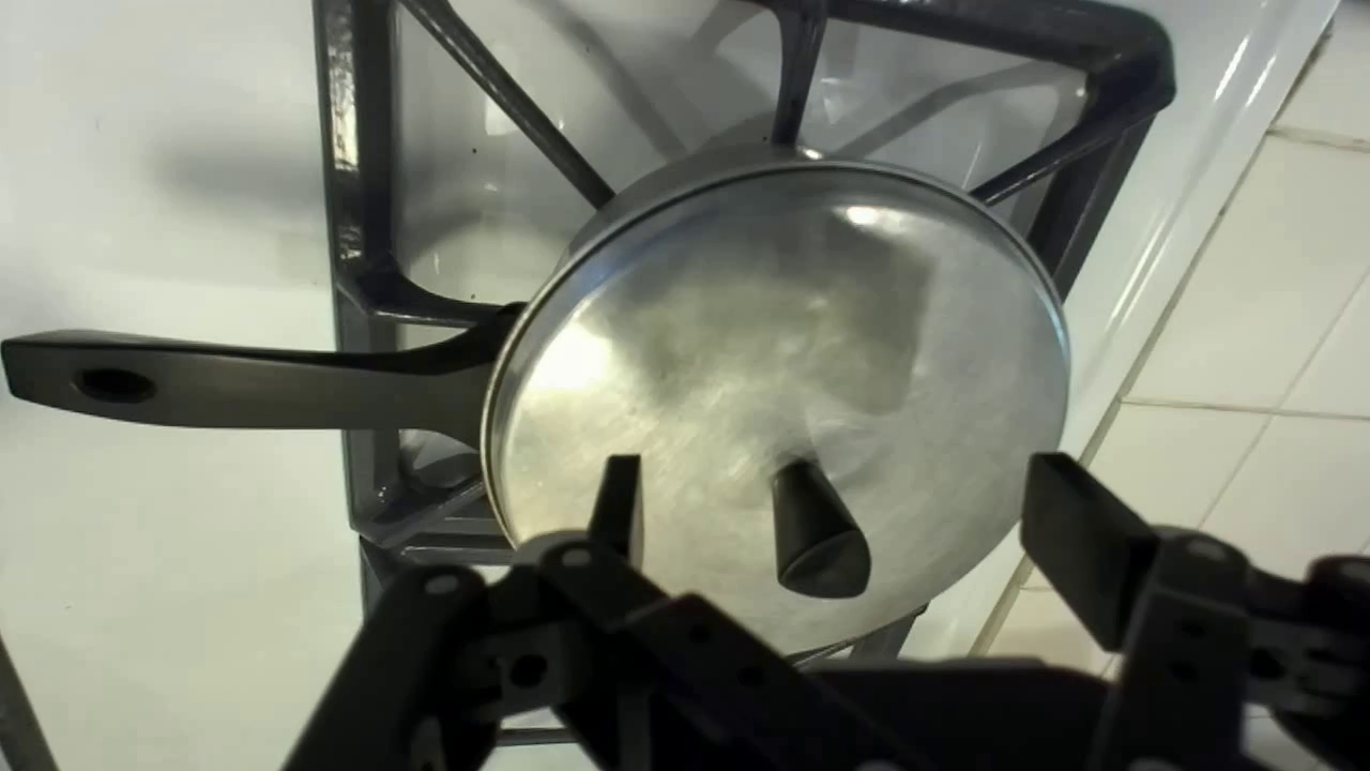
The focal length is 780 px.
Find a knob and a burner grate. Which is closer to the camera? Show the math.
Knob: at (820, 530), depth ≈ 18.3 cm
Burner grate: at (369, 161), depth ≈ 24.4 cm
Compare the depths: 18.3 < 24.4
Closer: knob
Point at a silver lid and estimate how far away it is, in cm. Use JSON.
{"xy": [764, 391], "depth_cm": 19.3}
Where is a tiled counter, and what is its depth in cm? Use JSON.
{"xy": [1253, 300], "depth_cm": 32.4}
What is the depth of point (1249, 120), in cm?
27.7
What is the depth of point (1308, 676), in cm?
11.3
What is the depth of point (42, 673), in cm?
34.7
